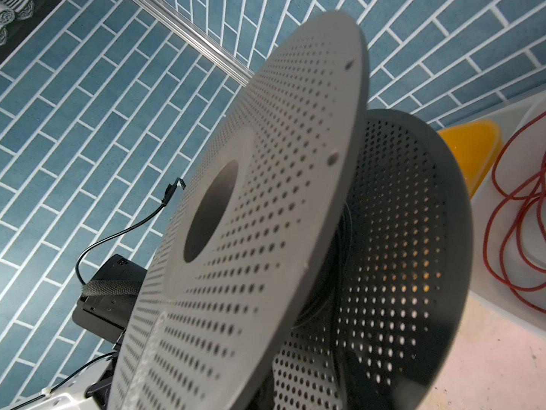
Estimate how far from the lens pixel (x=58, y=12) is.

677 millimeters

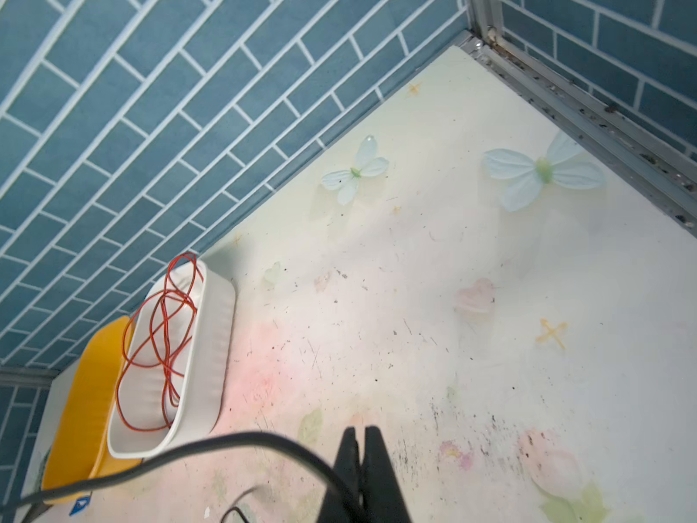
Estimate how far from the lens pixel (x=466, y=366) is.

260 millimeters

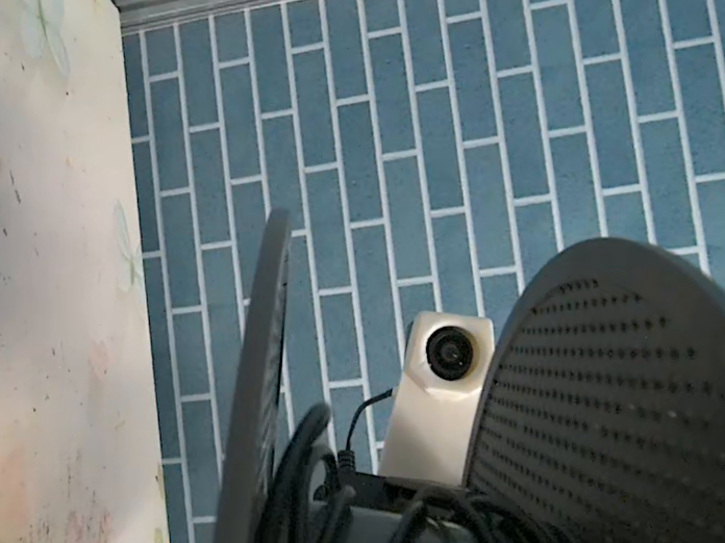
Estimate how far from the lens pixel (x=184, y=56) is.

771 millimeters

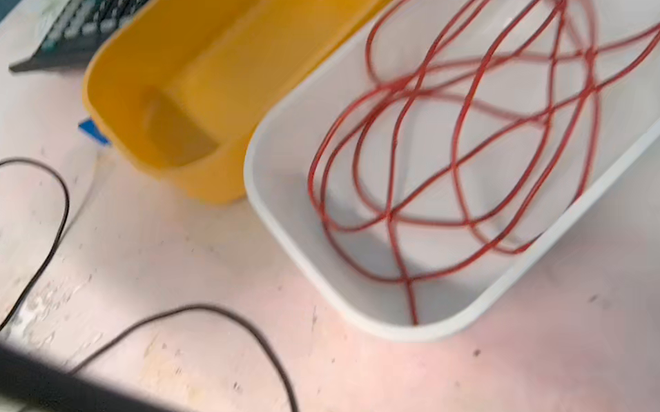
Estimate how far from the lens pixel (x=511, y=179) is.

299 millimeters

